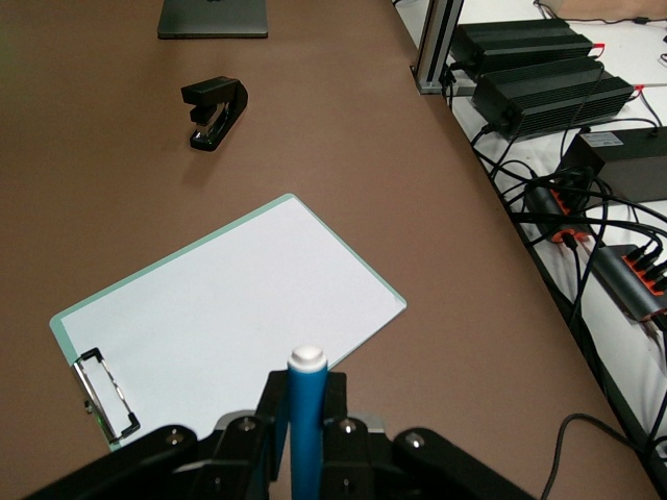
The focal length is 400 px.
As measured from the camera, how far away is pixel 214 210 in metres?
0.518

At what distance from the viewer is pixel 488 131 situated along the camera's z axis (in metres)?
0.643

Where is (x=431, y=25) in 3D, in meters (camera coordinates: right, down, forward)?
(0.161, -0.379, 0.670)

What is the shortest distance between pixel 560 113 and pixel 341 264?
45.9 cm

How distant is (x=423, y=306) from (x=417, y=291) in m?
0.021

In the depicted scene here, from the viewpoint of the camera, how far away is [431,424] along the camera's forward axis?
0.375m

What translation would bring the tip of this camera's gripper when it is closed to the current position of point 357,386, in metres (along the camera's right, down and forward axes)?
(0.032, 0.072, 0.229)

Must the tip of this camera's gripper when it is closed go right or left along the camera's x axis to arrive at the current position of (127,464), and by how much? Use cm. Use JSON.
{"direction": "left", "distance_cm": 4.1}

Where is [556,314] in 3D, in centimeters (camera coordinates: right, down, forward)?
(25.2, 7.1, 45.9)

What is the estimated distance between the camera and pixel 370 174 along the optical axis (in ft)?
1.907

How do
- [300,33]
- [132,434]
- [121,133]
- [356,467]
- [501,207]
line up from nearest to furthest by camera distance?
[356,467] → [132,434] → [501,207] → [121,133] → [300,33]

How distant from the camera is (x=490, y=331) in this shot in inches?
17.30

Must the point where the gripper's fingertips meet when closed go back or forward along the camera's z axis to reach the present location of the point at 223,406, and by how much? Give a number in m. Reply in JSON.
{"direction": "forward", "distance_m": 0.206}

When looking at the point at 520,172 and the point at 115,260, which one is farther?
the point at 520,172

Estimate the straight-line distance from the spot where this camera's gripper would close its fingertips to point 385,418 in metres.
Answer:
0.239

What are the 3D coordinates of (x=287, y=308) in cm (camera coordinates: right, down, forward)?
(-5.3, 6.2, 43.7)

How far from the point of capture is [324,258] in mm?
482

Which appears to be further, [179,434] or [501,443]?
[501,443]

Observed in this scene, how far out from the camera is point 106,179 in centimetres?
54.0

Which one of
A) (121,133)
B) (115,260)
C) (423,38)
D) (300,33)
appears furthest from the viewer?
(300,33)

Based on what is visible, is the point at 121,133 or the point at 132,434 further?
the point at 121,133

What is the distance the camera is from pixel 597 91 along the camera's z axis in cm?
67.2

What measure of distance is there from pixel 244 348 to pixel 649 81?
3.137 ft

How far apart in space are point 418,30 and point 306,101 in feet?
1.277

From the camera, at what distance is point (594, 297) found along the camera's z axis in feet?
1.597

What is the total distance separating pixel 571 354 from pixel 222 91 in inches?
21.84

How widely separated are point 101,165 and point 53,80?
0.819ft
